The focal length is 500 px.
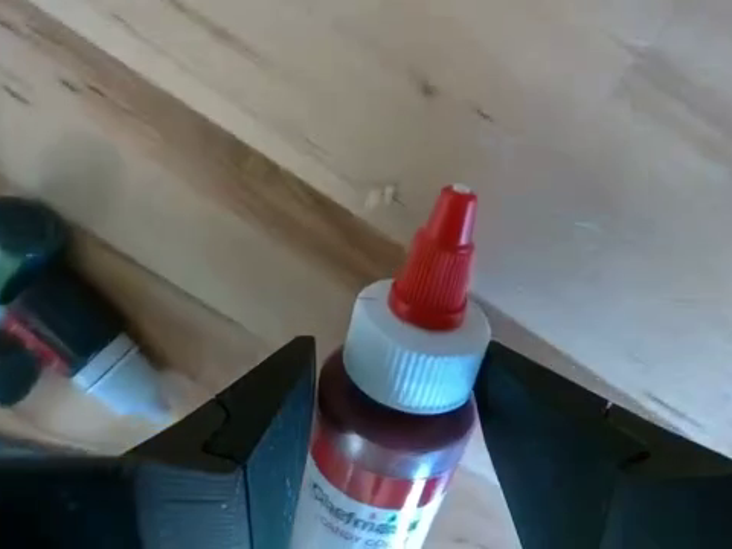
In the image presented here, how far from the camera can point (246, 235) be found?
0.12 m

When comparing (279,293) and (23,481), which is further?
(279,293)

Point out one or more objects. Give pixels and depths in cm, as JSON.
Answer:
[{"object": "red food coloring bottle", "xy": [395, 443], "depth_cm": 8.9}, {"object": "red pointed cap", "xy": [439, 261], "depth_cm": 8.7}]

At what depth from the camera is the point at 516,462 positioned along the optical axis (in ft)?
0.28

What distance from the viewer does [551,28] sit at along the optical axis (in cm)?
8.5

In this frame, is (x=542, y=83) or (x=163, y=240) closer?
(x=542, y=83)

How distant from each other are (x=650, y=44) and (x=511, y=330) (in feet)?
0.20

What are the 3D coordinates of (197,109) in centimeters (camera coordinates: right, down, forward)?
(-3.6, -3.5, 10.5)

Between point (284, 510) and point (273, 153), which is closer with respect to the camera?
point (284, 510)

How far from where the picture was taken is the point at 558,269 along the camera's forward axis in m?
0.10

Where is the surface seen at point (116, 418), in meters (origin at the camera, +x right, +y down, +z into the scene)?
(-0.078, 0.045, 0.153)

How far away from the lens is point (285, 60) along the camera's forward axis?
0.318 ft

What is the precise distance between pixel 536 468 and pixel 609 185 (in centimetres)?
5.4

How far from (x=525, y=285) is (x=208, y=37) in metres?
0.08

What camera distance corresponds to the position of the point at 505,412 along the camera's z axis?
0.09 meters

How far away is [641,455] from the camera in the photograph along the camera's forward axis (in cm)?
6.0

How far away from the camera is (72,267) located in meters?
0.13

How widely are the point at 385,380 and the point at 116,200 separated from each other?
0.08 metres
